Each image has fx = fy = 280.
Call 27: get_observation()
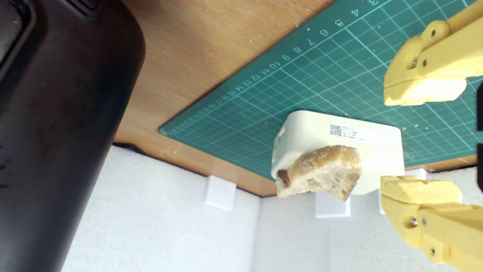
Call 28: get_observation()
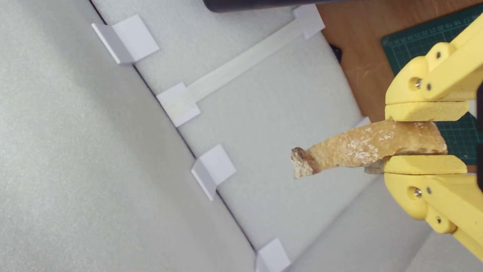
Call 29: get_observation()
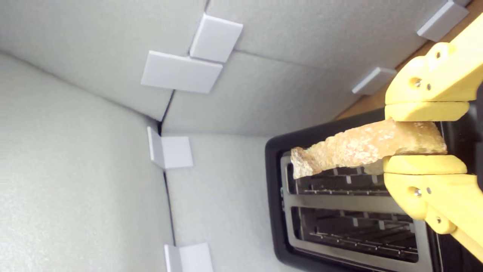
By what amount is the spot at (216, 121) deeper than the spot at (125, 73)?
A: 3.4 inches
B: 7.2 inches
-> B
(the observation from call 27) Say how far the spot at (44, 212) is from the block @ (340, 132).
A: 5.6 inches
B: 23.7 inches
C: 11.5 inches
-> C
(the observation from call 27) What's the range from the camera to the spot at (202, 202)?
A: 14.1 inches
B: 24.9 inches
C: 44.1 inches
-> B
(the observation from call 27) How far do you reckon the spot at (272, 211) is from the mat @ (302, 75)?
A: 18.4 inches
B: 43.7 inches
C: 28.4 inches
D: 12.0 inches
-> A
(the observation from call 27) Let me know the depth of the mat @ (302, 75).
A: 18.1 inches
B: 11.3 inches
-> B
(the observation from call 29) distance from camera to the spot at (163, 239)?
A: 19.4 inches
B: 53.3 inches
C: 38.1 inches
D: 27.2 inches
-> A
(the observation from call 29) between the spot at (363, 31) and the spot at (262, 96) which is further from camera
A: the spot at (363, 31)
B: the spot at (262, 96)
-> B
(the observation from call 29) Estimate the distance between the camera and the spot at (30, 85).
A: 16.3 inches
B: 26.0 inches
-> A
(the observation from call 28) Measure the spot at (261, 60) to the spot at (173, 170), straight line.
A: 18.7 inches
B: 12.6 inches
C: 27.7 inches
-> B
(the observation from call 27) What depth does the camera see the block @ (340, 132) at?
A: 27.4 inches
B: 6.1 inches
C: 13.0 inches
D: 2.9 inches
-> C
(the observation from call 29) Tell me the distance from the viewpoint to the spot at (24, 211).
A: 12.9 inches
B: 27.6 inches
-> A
